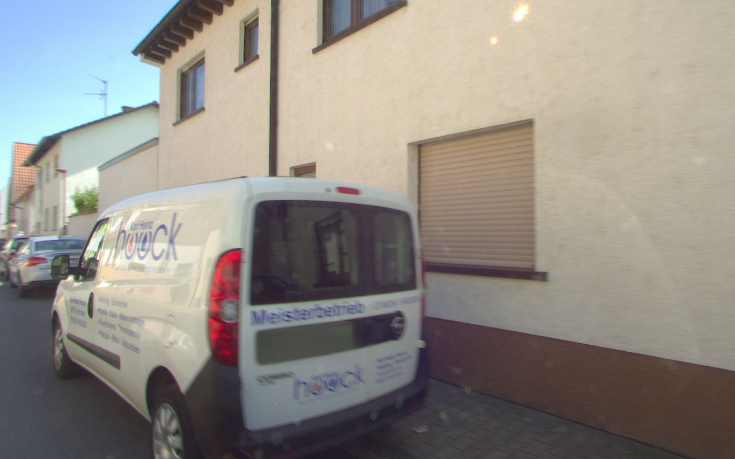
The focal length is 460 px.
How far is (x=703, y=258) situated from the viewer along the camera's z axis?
3104mm

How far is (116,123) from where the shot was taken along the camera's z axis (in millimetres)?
25883

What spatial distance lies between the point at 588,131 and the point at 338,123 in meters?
3.42

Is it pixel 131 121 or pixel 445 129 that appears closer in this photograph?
pixel 445 129

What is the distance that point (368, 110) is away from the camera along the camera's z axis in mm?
5763

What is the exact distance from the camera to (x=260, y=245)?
2.43m

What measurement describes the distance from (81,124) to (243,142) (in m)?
20.6

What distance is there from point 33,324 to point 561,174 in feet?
28.0

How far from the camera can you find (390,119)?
17.8 ft

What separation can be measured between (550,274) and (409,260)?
4.50ft

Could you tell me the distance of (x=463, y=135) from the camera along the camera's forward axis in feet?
15.5

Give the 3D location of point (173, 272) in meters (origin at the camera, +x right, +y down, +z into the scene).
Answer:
(-1.14, 0.25, 2.76)

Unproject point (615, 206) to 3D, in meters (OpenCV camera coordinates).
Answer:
(1.93, -0.17, 3.53)

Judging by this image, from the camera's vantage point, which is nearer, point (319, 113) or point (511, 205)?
point (511, 205)

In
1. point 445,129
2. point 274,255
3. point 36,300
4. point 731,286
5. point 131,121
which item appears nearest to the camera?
point 274,255

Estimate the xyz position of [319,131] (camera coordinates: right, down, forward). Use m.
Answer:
(-0.68, -1.35, 6.59)

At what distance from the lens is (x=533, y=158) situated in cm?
423

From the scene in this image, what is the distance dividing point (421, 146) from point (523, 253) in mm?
1716

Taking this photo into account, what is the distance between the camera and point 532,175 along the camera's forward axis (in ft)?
13.9

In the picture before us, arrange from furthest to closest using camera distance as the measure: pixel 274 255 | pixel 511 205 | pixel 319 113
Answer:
pixel 319 113 > pixel 511 205 > pixel 274 255

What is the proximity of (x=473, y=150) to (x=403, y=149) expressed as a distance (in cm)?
86

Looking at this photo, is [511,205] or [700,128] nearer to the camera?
[700,128]

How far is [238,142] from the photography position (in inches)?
339
